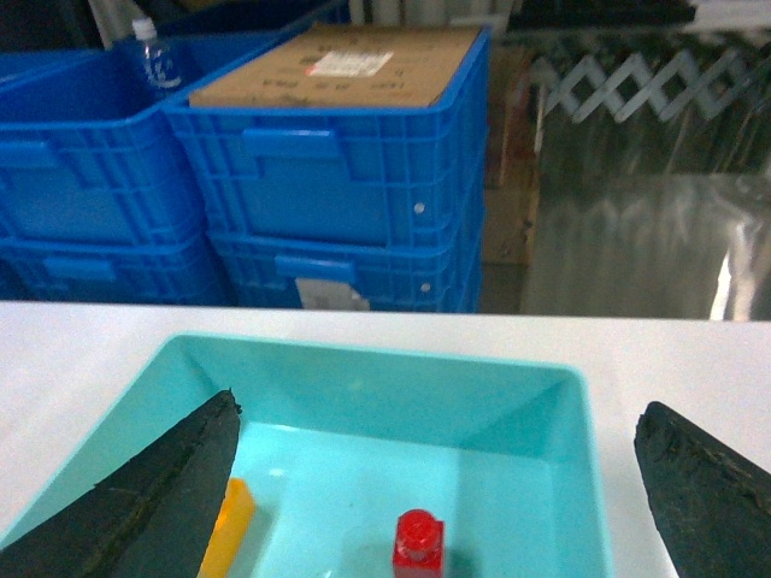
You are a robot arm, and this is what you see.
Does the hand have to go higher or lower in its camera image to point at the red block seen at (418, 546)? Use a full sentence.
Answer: In my own camera frame, to point at the red block seen at (418, 546) I have to go down.
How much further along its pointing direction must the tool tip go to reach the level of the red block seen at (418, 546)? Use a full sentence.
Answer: The remaining forward travel before the fingers are even with the red block seen at (418, 546) is 0.093 m.
